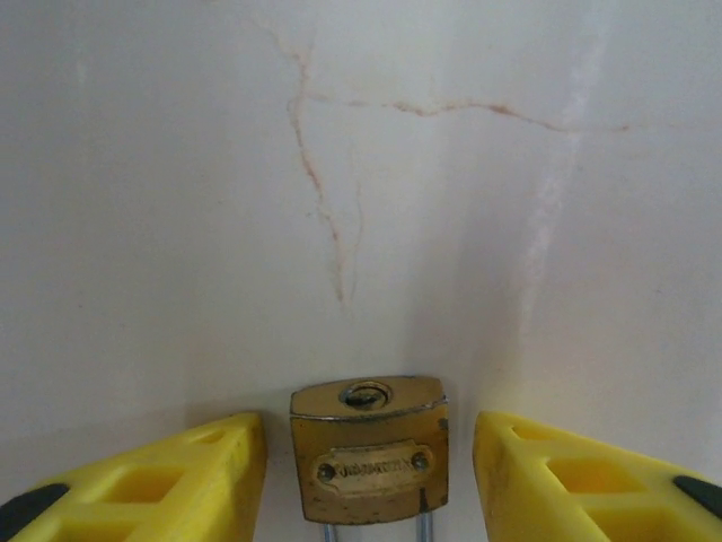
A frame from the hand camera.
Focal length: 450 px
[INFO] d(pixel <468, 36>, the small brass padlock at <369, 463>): 76mm
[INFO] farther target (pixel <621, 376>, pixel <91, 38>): pixel <621, 376>
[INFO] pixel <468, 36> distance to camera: 72mm
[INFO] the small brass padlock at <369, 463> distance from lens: 81mm
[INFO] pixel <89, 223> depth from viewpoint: 77mm
